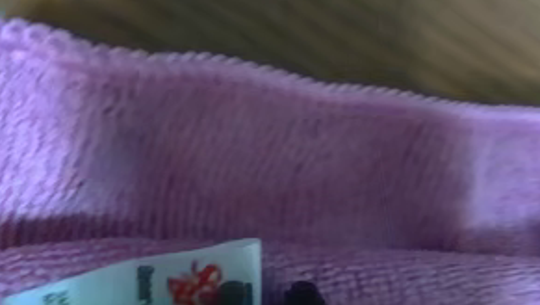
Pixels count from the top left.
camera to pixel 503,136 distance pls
about 126 millimeters
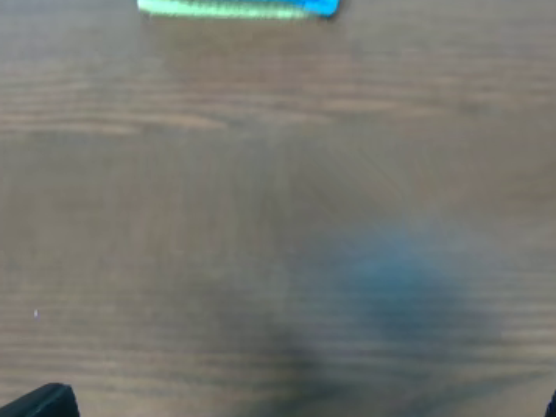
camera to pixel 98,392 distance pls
about 257 millimeters
